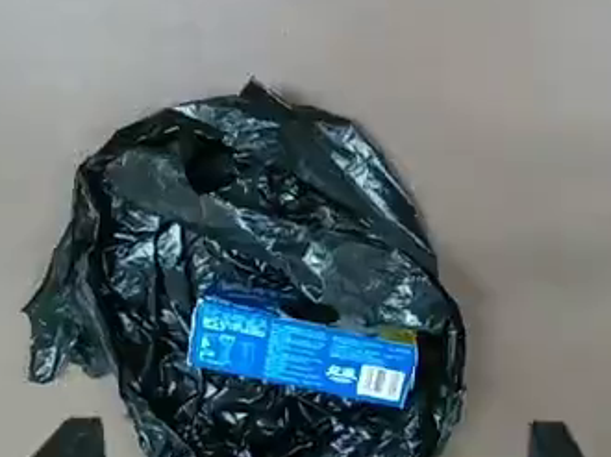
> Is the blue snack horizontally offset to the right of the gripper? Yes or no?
No
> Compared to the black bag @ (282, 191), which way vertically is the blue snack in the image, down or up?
down
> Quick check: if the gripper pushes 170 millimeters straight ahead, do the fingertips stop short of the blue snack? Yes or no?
Yes
